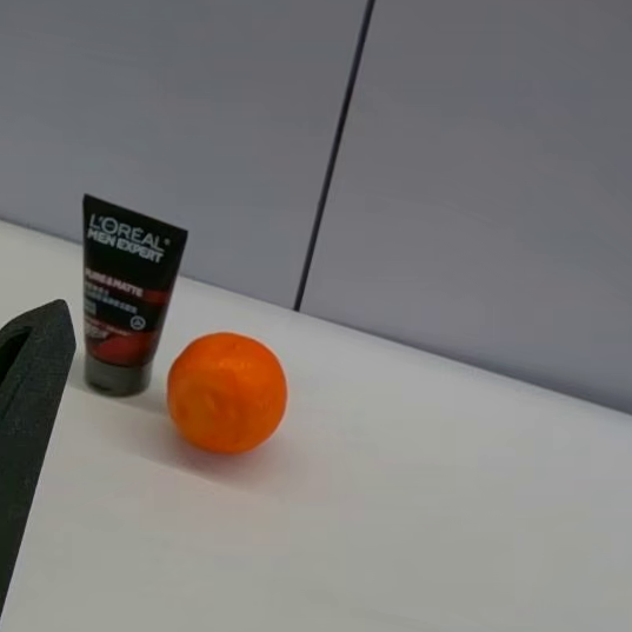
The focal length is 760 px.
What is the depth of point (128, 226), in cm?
45.1
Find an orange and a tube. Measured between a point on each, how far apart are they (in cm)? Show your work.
Orange: at (228, 390), depth ≈ 43.9 cm
Tube: at (134, 245), depth ≈ 45.6 cm
Difference across the image ≈ 10.4 cm
Depth difference = 45.6 - 43.9 = 1.7 cm
Straight-line distance = sqrt(difference across the image^2 + depth difference^2) = sqrt(10.4^2 + 1.7^2) = 10.5 cm
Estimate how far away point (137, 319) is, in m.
0.480
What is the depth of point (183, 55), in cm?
59.6
